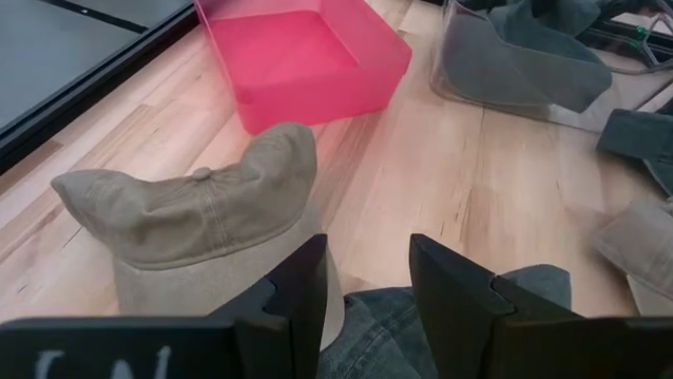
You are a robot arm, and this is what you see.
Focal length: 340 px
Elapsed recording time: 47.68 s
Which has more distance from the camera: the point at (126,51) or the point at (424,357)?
point at (126,51)
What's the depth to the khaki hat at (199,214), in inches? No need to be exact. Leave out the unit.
8
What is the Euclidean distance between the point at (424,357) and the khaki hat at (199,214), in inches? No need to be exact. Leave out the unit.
6
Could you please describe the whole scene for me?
A wooden tabletop is seen from just behind a dark two-fingered gripper, with a khaki cap and some dark bluish-grey fabric lying near its jaws. A bright pink bin sits further back, and a clear container with dark fabric in it is at the upper right. More fabric items in dark and beige tones lie along the right edge.
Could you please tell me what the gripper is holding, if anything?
Nothing; its jaws are open.
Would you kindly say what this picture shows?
It shows a dark gripper over a wooden table with a khaki cap, a pink bin, a clear container and several dark and beige fabric items.
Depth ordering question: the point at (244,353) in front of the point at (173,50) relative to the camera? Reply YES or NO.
YES
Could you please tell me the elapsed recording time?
The elapsed recording time is 47.68 s.
